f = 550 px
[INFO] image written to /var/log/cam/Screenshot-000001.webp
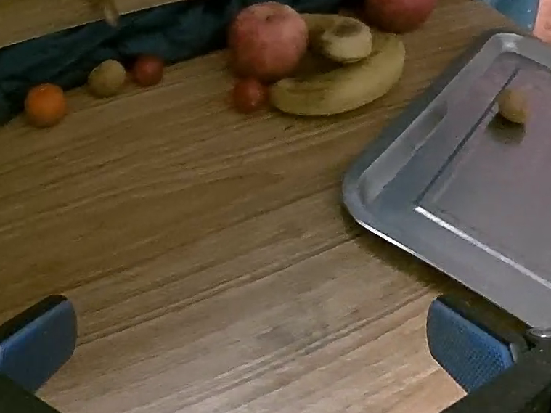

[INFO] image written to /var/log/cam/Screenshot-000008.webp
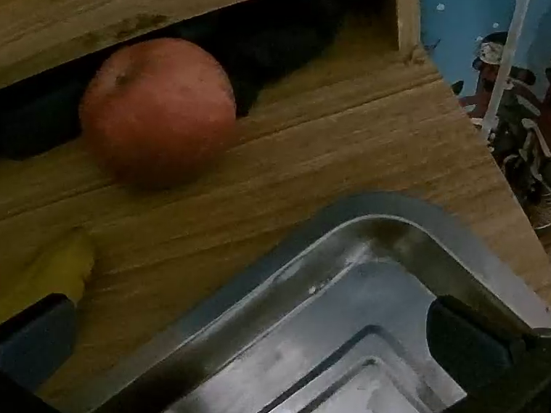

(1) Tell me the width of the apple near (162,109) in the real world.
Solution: 6.6 cm
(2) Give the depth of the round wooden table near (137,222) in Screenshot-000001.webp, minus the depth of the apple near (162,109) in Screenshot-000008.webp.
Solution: 11.6 cm
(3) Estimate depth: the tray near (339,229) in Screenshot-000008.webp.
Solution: 19.9 cm
